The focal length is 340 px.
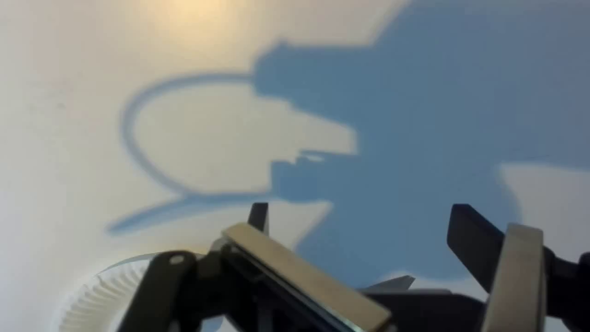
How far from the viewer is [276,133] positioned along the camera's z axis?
264 millimetres

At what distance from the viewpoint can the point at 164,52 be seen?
9.33 inches

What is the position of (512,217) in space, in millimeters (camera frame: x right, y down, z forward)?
(195, 45, 306)

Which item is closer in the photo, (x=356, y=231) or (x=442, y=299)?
(x=442, y=299)

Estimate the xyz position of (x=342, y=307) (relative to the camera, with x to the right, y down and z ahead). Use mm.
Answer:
(11, 32, 79)

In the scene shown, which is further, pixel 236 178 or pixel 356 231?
pixel 356 231

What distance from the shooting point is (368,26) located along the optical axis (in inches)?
9.37

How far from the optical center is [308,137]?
10.48 inches

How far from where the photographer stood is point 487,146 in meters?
0.278

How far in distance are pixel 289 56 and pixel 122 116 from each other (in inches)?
5.19

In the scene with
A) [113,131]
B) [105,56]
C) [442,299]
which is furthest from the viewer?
[113,131]

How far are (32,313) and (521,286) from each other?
1.297ft

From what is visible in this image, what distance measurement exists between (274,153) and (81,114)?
0.477ft

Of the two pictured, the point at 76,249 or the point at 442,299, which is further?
the point at 76,249

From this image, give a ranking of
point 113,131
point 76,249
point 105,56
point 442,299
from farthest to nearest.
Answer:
1. point 76,249
2. point 113,131
3. point 105,56
4. point 442,299

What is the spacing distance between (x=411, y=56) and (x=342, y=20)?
0.057m

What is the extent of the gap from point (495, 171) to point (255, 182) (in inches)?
8.03

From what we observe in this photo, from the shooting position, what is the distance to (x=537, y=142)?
0.279 metres

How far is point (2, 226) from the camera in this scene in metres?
0.280

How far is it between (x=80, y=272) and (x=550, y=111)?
0.419m

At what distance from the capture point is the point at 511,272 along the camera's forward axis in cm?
8.9

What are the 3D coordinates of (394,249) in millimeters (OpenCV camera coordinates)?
(91, 75, 314)

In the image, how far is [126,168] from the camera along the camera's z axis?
26.8 centimetres
